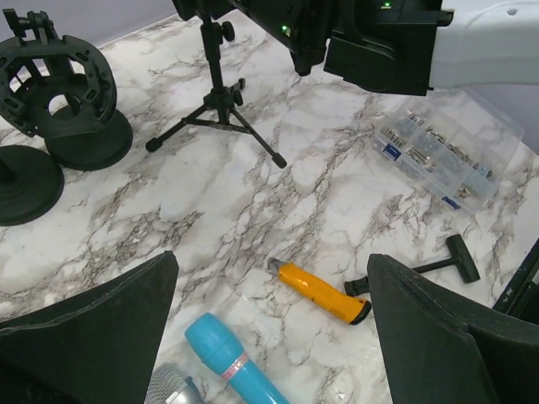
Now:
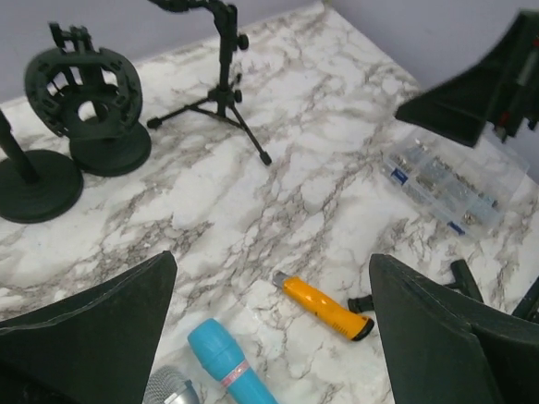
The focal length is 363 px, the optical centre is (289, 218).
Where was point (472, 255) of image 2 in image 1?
[468, 229]
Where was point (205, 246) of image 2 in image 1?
[196, 237]
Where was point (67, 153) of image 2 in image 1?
[42, 147]
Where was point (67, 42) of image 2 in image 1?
[26, 30]
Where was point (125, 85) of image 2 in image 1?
[95, 77]
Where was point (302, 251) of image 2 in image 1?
[296, 236]
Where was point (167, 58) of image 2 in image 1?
[141, 35]
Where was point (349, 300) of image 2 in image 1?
[346, 283]
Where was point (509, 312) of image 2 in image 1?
[504, 285]
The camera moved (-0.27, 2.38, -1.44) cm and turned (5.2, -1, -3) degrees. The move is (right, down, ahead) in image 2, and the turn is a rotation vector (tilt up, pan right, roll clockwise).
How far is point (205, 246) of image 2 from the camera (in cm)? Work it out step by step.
Match in image 1: (196, 237)
Lens distortion: small
Corrected for the turn = (196, 237) rotated by (-5.2, 1, 3) degrees = (200, 265)
Parallax in y = 265 - 246 = 19 px
Pixels from centre = 265 - 218 = 47 px
Depth = (focal length * move down - pixels from centre * move ahead) / parallax = (363 * 2.38 - 47 * (-1.44)) / 19 = (863.94 - (-67.68)) / 19 = 931.62 / 19 = 49.0 cm
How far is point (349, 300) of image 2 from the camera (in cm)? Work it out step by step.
Match in image 1: (346, 283)
Lens distortion: small
Corrected for the turn = (346, 283) rotated by (-5.2, 1, 3) degrees = (349, 321)
Parallax in y = 321 - 300 = 21 px
Pixels from centre = 321 - 218 = 103 px
Depth = (focal length * move down - pixels from centre * move ahead) / parallax = (363 * 2.38 - 103 * (-1.44)) / 21 = (863.94 - (-148.32)) / 21 = 1012.26 / 21 = 48.2 cm
